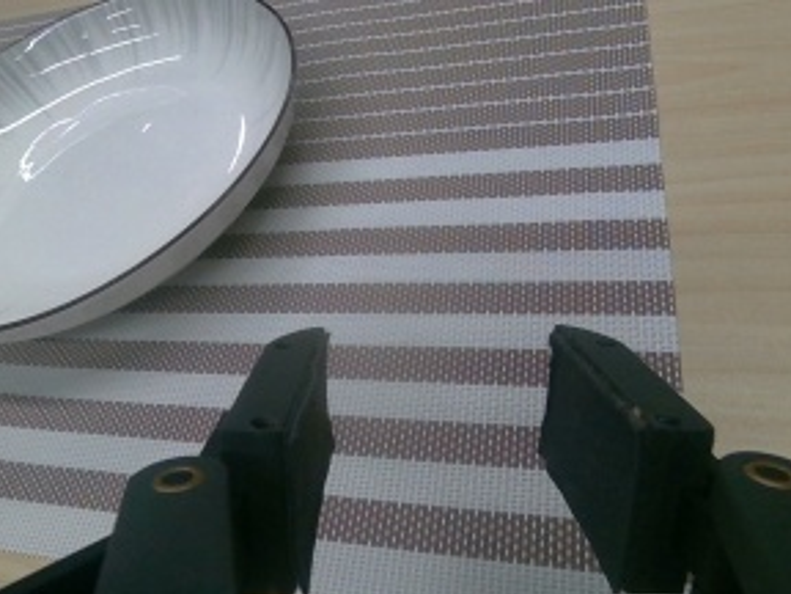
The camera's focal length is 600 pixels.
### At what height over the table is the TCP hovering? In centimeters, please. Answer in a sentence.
The tips are 5.3 cm up.

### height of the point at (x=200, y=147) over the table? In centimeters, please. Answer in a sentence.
It's 0.0 cm up.

